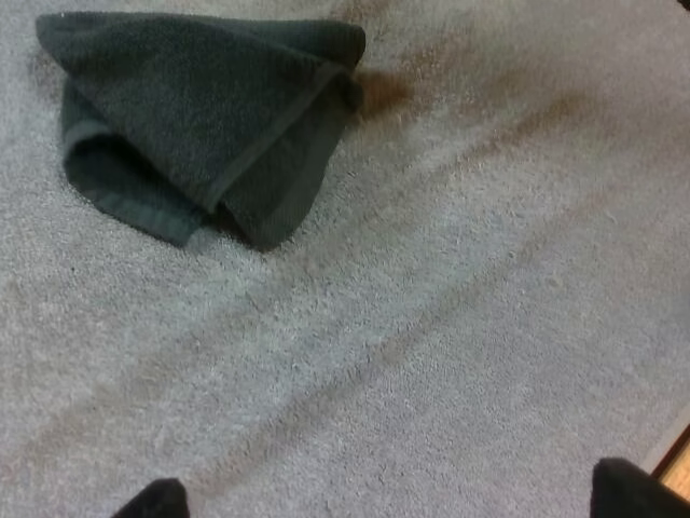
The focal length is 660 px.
How far is the surface at (649, 66) from where the picture was taken?
1) 100.4 centimeters
2) 48.6 centimeters
3) 207.2 centimeters
4) 23.5 centimeters
=> 2) 48.6 centimeters
How much distance separates the camera from the surface at (564, 340)?
1) 17.3 centimeters
2) 36.6 centimeters
=> 2) 36.6 centimeters
how far apart the surface at (564, 340) and the surface at (322, 236)
1) 3.0 centimeters
2) 14.6 centimeters
3) 6.6 centimeters
4) 1.4 centimeters
=> 2) 14.6 centimeters
Which is closer to where the photo was taken from, the surface at (79, 501) or the surface at (515, 228)?
1) the surface at (79, 501)
2) the surface at (515, 228)
=> 1) the surface at (79, 501)
Tell me how far it is between the surface at (526, 346) and the surface at (515, 228).
1) 16.9 centimeters
2) 11.2 centimeters
3) 25.6 centimeters
4) 7.4 centimeters
=> 4) 7.4 centimeters
How far is the surface at (322, 236) from where the picture was taken?
1) 35.5 centimeters
2) 52.4 centimeters
3) 77.4 centimeters
4) 114.3 centimeters
=> 1) 35.5 centimeters
What's the camera's distance to the surface at (526, 346)?
1) 50.9 centimeters
2) 103.0 centimeters
3) 72.4 centimeters
4) 35.8 centimeters
=> 4) 35.8 centimeters
How far does the camera sit from the surface at (299, 218)?
1) 8.6 centimeters
2) 35.4 centimeters
3) 17.5 centimeters
4) 4.3 centimeters
=> 2) 35.4 centimeters
